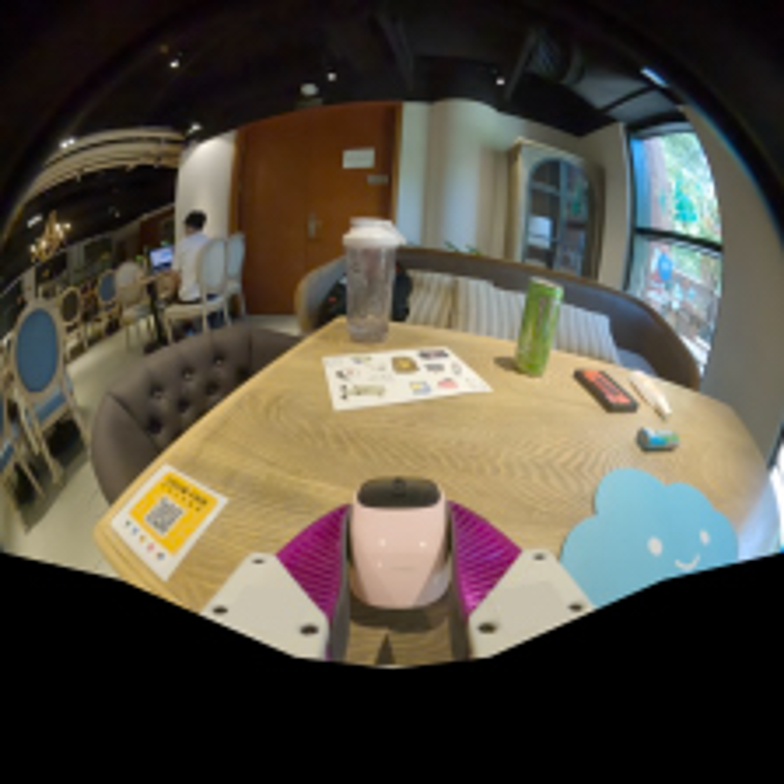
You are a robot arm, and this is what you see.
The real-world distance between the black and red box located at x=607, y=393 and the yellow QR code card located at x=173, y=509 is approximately 57.8 cm.
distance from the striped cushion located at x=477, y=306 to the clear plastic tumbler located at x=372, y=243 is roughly 86.3 cm
